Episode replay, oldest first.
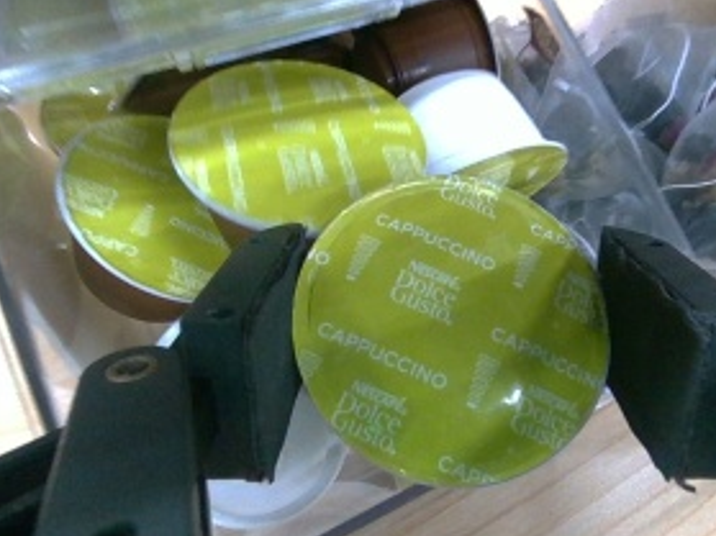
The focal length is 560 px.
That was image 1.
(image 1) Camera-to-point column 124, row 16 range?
About 10.5cm.

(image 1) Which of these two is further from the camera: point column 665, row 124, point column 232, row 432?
That's point column 665, row 124.

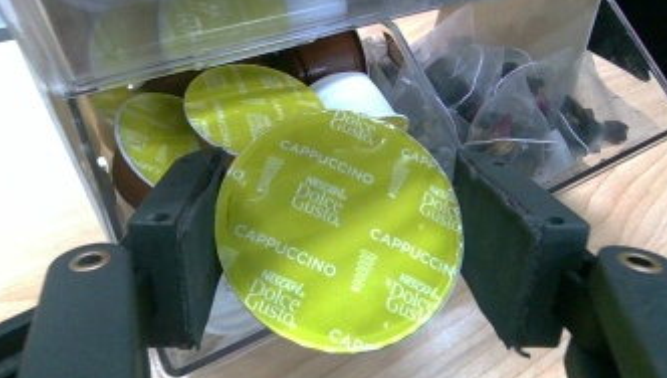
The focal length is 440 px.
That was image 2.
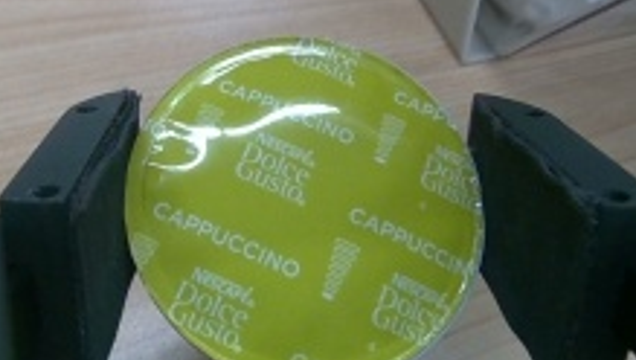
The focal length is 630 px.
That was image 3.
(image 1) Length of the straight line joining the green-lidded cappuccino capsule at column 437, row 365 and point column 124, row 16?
Straight line: 8.3cm.

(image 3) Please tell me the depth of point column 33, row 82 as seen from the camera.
Roughly 17.7cm from the viewpoint.

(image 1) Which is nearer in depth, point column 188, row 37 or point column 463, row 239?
That's point column 463, row 239.

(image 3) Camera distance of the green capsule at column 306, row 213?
Roughly 8.3cm.

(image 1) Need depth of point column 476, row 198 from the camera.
Its depth is about 9.0cm.

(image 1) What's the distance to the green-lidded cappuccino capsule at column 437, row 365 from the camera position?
7.9cm or so.

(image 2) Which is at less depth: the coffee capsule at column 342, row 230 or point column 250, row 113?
The coffee capsule at column 342, row 230, by the look of it.

